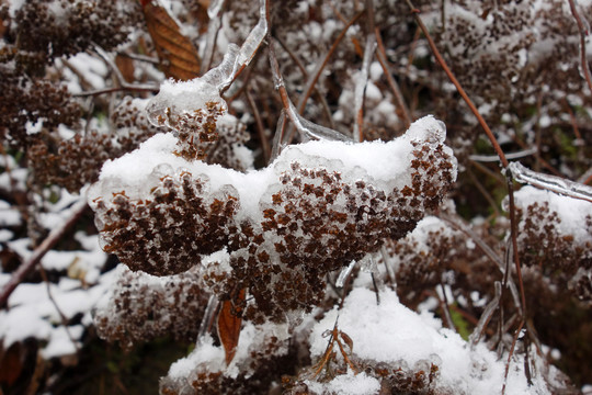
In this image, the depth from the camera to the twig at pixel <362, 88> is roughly 11.1 inches.
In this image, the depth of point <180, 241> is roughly 7.8 inches.
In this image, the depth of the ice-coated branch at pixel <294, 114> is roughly 9.0 inches.
